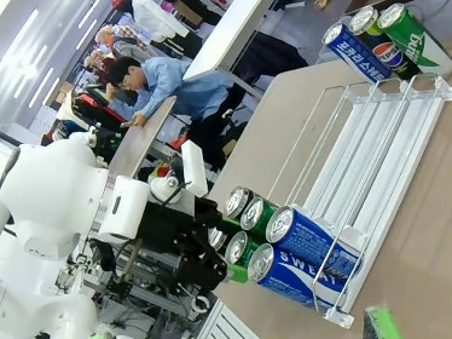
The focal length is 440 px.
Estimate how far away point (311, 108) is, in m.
0.958
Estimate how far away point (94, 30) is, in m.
5.227
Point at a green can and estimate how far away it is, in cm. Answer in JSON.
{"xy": [398, 23], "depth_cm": 57.6}
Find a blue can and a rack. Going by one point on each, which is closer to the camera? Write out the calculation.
Blue can: at (277, 271), depth ≈ 53.3 cm
Rack: at (349, 188), depth ≈ 69.9 cm
Depths: 53.3 < 69.9
Closer: blue can
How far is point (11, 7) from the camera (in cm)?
347.8
